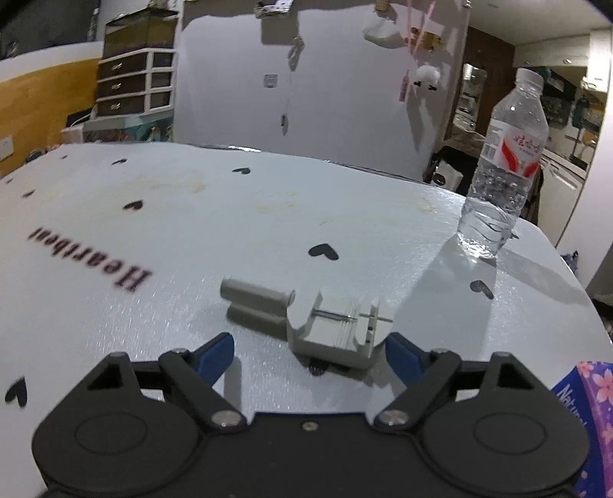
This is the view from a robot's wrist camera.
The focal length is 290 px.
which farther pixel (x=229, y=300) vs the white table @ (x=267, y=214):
the white table @ (x=267, y=214)
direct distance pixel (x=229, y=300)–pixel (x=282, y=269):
0.063 meters
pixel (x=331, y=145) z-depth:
1.026 meters
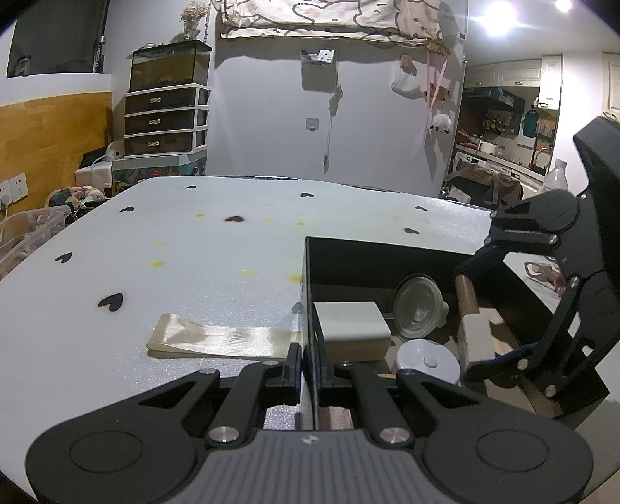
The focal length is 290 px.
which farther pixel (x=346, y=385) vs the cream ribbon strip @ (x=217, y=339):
the cream ribbon strip @ (x=217, y=339)
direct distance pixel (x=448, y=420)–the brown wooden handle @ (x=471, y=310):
0.170 meters
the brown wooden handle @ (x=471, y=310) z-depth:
0.202 meters
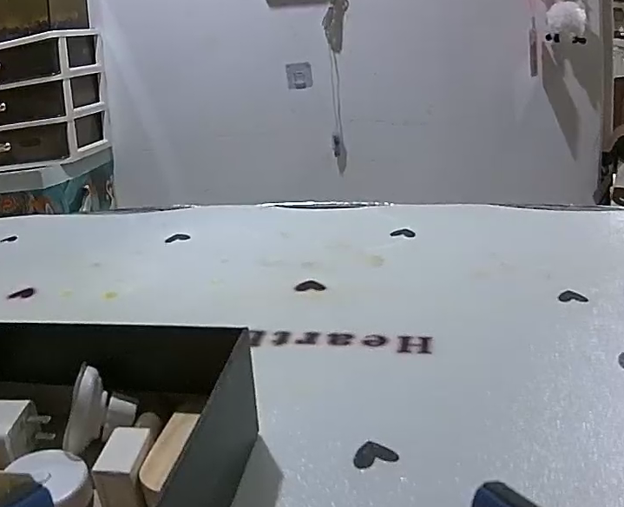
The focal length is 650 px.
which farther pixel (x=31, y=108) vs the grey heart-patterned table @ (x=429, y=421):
pixel (x=31, y=108)
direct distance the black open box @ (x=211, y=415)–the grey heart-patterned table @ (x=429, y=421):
0.152 meters
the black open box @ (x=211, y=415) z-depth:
0.279 meters
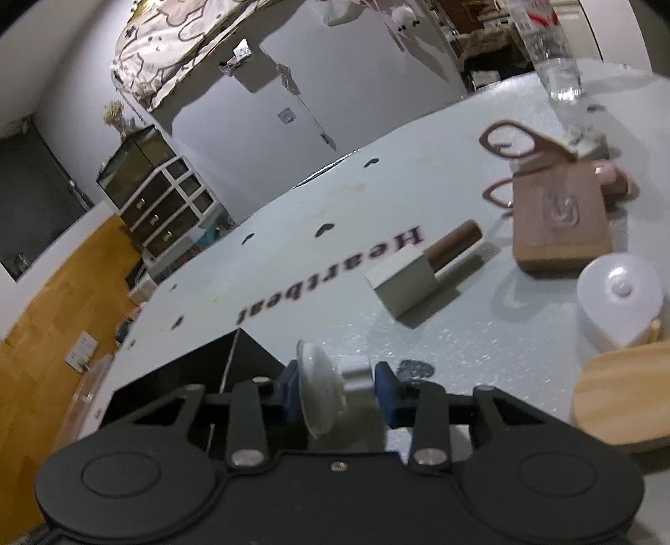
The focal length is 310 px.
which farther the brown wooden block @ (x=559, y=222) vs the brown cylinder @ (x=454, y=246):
the brown cylinder
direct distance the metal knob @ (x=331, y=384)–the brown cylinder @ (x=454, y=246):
0.124 meters
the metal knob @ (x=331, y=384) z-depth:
0.127 meters
